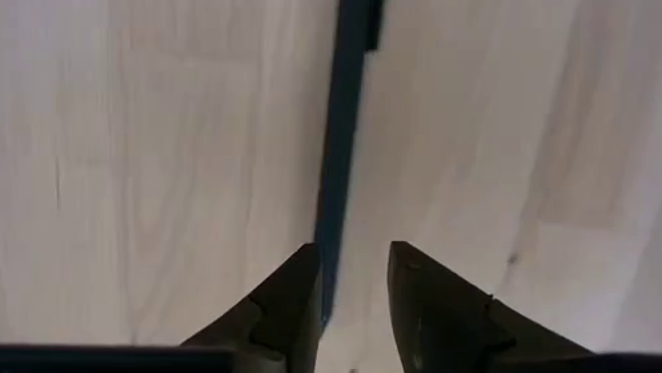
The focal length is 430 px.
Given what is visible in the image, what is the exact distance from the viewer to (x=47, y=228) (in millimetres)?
152

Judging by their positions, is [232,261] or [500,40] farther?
[232,261]

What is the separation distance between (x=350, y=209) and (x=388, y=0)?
0.069 metres

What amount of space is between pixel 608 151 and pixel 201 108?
0.453 ft

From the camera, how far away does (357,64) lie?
5.43 inches

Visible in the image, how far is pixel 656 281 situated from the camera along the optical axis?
166mm

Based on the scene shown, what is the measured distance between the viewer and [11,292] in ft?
0.525

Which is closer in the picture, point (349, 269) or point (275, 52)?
point (275, 52)

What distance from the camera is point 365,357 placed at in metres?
0.172

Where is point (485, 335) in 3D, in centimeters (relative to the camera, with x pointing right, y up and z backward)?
(2.2, -2.1, -6.2)

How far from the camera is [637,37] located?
0.456 ft

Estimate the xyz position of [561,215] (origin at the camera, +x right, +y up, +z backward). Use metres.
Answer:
(0.082, -0.010, -0.156)

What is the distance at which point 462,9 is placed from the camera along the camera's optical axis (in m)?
0.135

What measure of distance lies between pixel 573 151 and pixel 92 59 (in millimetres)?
163

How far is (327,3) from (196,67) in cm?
4.6

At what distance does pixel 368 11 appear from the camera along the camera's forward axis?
0.438 ft

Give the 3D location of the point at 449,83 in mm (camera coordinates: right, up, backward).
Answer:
(38, 33, -141)

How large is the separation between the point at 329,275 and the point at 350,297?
0.013 meters

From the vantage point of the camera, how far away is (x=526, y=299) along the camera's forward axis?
6.55 inches

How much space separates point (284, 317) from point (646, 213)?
0.494ft
